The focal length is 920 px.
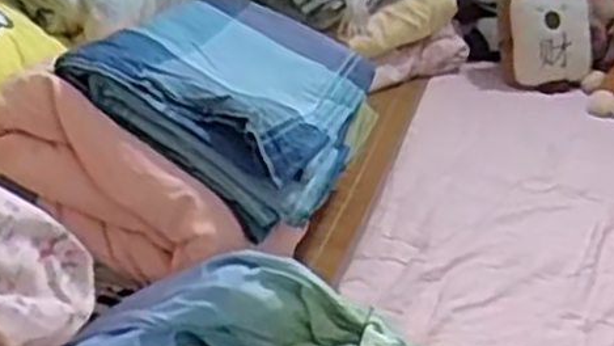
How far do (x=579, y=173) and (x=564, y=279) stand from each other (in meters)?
0.298

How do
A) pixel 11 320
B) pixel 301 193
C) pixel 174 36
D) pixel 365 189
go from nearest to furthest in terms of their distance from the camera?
pixel 11 320
pixel 301 193
pixel 174 36
pixel 365 189

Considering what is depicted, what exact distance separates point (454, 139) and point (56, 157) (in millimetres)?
645

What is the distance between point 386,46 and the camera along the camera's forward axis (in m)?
1.609

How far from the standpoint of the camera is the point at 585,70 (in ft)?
5.445

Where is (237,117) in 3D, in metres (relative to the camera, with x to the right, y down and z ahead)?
(-0.068, -0.056, 0.938)

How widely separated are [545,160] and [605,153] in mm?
140

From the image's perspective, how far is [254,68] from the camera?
3.651ft

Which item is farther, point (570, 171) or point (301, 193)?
point (570, 171)

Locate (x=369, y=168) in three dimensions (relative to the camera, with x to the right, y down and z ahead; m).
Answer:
(0.087, -0.006, 1.259)

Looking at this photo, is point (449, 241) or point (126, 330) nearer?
point (126, 330)

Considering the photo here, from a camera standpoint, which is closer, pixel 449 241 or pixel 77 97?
pixel 77 97

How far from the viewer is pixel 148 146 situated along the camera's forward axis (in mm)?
949

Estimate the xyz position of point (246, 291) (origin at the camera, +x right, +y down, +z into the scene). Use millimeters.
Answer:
(-56, 113, 893)

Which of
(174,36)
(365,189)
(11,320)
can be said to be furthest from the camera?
(365,189)

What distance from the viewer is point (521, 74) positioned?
65.53 inches

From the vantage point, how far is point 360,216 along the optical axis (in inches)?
47.49

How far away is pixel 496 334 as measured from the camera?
3.338 feet

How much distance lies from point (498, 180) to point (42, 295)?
791 mm

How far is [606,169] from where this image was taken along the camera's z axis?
136.9 centimetres

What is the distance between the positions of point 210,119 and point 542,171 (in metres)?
0.605

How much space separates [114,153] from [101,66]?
0.300ft

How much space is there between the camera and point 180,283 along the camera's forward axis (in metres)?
0.902
